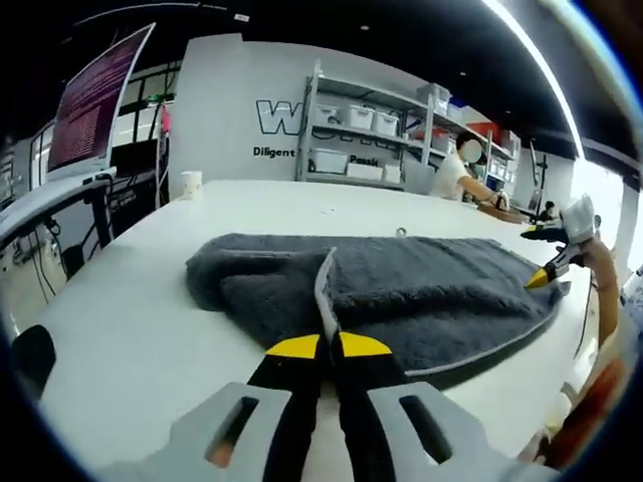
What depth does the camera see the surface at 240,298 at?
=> 17.6 centimeters
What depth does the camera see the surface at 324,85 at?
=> 202.7 centimeters
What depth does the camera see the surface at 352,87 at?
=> 201.2 centimeters
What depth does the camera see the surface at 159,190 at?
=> 190.8 centimeters
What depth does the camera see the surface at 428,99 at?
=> 210.6 centimeters
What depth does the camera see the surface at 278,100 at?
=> 224.1 centimeters
